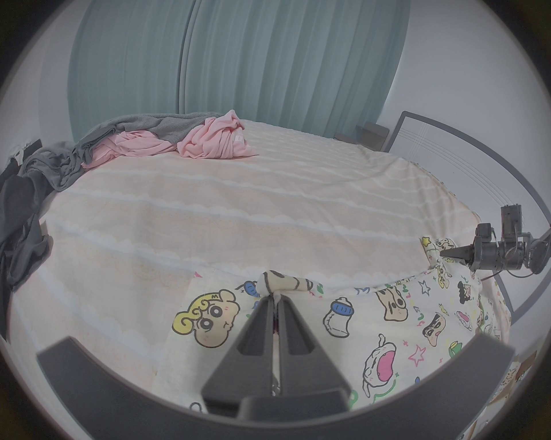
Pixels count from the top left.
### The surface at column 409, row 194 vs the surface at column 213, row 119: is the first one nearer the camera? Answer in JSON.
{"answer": false}

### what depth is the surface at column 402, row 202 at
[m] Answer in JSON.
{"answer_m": 0.350}

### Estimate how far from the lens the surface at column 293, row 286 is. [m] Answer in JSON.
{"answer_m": 0.097}

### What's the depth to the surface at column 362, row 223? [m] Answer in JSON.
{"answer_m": 0.225}

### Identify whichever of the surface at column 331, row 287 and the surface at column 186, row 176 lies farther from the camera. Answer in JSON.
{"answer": "surface at column 186, row 176"}

